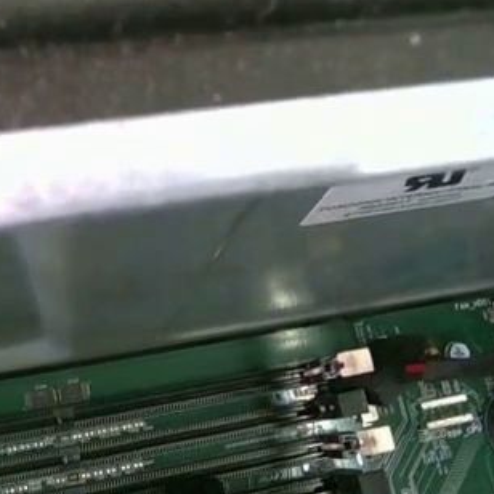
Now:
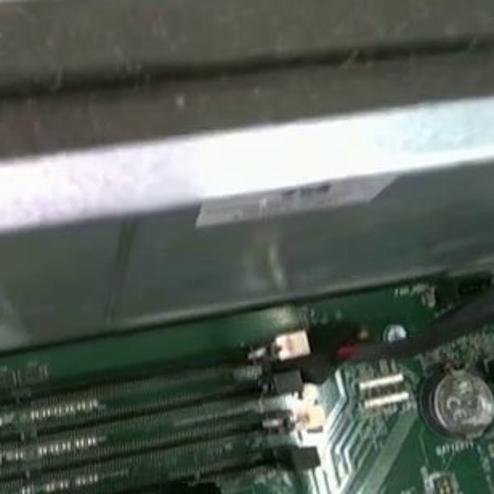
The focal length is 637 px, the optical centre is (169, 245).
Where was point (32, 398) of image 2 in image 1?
[75, 418]
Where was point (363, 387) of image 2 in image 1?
[425, 407]
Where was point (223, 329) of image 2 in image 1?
[275, 345]
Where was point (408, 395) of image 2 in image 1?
[472, 416]
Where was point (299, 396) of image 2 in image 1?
[362, 418]
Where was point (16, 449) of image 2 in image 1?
[58, 474]
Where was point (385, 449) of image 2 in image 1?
[451, 475]
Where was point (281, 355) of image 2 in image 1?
[343, 372]
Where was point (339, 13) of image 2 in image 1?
out of view
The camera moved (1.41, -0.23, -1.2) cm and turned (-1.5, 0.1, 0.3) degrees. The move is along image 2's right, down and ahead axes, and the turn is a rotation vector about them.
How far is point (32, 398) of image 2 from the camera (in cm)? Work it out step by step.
Same point in image 1: (75, 418)
Lens distortion: small
Corrected for the turn = (75, 418) rotated by (1.5, -0.1, -0.3) degrees = (75, 401)
Disparity in x = 75 - 32 = 43 px
Pixels from centre = 75 - 169 = -94 px
Depth = (focal length * move right - pixels from centre * move ahead) / disparity = (637 * 1.41 - (-94) * (-1.2)) / 43 = (898.17 - 112.8) / 43 = 785.37 / 43 = 18.3 cm
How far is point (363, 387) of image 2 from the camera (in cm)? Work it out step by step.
Same point in image 1: (425, 407)
Lens distortion: small
Corrected for the turn = (425, 407) rotated by (1.5, -0.1, -0.3) degrees = (423, 388)
Disparity in x = 423 - 363 = 60 px
Pixels from centre = 423 - 169 = 254 px
Depth = (focal length * move right - pixels from centre * move ahead) / disparity = (637 * 1.41 - 254 * (-1.2)) / 60 = (898.17 - (-304.8)) / 60 = 1202.97 / 60 = 20.0 cm
